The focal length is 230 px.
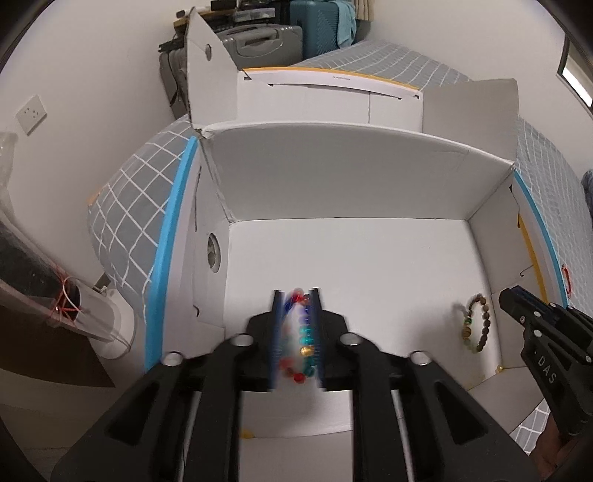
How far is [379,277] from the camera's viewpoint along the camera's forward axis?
22.0cm

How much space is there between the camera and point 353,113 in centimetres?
33.7

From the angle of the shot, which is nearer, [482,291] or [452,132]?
[482,291]

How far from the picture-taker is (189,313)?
12.0 centimetres

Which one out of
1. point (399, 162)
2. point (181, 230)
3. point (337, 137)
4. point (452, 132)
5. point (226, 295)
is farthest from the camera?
point (452, 132)

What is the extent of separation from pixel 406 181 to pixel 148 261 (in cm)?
29.2

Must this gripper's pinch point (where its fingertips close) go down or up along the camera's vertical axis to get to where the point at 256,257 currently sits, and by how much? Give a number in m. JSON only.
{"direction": "up", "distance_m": 0.021}

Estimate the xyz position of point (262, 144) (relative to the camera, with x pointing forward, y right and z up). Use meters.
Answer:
(0.157, -0.024, 0.074)

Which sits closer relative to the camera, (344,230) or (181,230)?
(181,230)

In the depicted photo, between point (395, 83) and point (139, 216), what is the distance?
472 millimetres

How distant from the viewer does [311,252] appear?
23.1cm

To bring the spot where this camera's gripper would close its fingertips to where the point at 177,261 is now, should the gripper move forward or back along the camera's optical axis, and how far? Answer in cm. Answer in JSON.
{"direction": "back", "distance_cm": 2.3}

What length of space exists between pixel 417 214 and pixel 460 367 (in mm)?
190

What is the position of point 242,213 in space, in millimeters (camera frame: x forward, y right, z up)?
(230, -54, 32)

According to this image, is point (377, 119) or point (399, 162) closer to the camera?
point (399, 162)

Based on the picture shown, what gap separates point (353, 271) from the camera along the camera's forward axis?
223 mm

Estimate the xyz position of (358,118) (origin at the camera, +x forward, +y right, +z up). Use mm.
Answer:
(342, 109, 216)

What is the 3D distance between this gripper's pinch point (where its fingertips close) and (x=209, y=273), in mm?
79

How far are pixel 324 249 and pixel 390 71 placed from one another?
0.776 m

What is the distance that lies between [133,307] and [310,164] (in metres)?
0.271

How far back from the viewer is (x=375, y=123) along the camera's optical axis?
0.347m

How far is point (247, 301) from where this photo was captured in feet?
0.673

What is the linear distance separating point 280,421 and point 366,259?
0.589 ft

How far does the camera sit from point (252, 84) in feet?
0.992

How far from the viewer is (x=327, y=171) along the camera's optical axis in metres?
0.187

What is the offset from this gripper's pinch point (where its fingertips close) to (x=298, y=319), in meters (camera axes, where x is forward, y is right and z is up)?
(0.066, 0.004, -0.033)

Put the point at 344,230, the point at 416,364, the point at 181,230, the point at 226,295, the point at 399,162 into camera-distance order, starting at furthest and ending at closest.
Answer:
1. the point at 344,230
2. the point at 226,295
3. the point at 399,162
4. the point at 181,230
5. the point at 416,364
